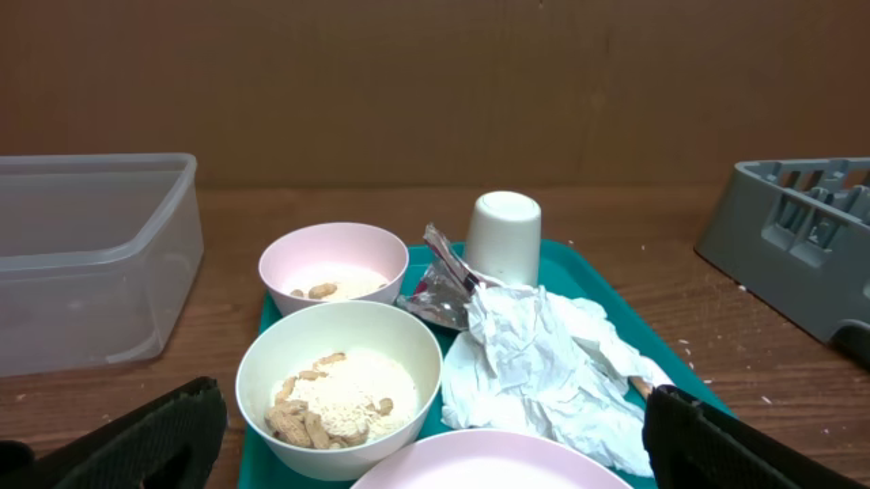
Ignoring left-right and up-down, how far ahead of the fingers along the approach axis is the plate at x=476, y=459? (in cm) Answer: 9.9
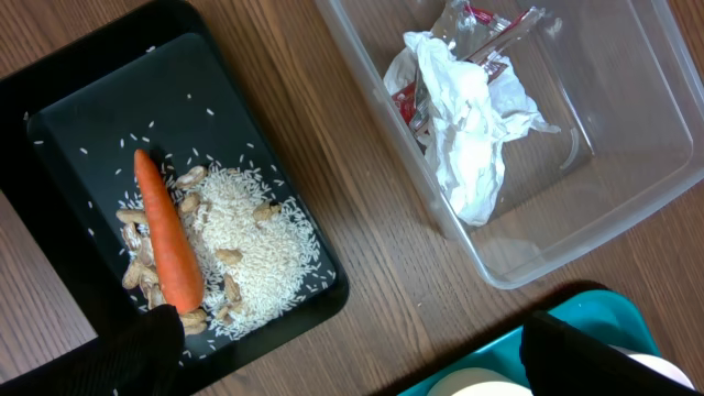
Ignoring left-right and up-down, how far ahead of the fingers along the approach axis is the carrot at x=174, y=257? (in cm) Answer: 15.9
